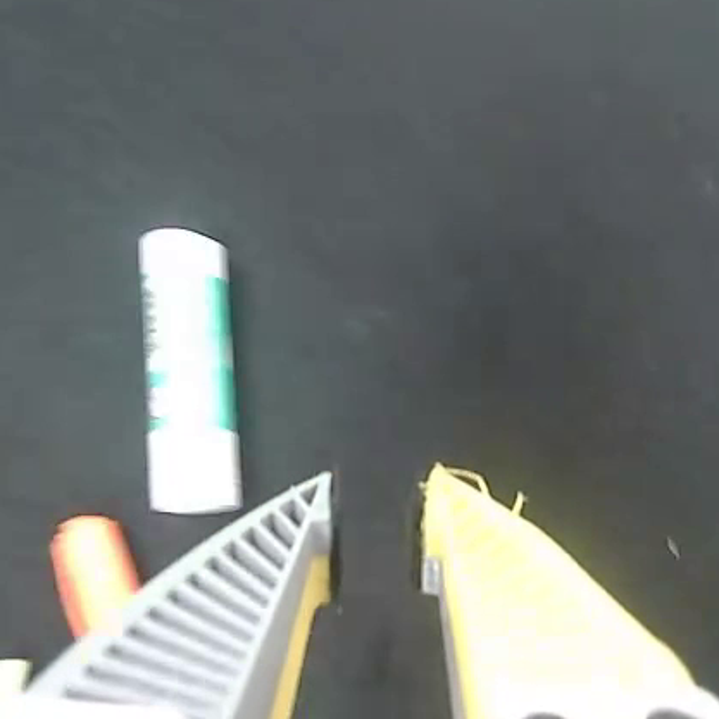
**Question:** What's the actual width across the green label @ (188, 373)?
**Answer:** 2.4 centimeters

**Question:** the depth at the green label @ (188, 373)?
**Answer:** 21.4 centimeters

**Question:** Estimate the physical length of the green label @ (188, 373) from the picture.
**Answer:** 7.9 centimeters

